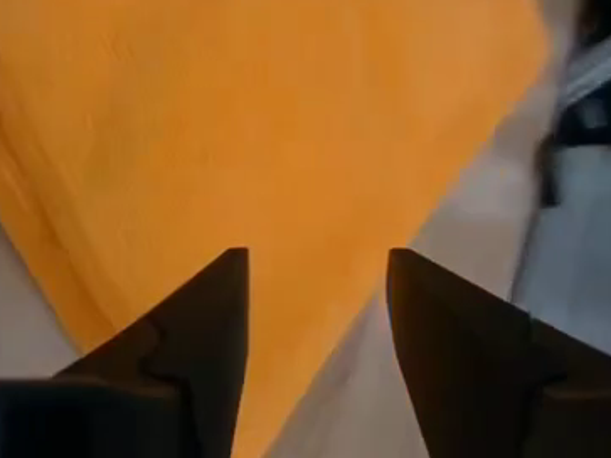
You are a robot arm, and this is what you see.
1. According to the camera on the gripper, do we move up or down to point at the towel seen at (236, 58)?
In the camera picture, the vertical way to aim at the towel seen at (236, 58) is up.
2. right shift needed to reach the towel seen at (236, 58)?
no
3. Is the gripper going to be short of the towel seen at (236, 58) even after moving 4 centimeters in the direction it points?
yes
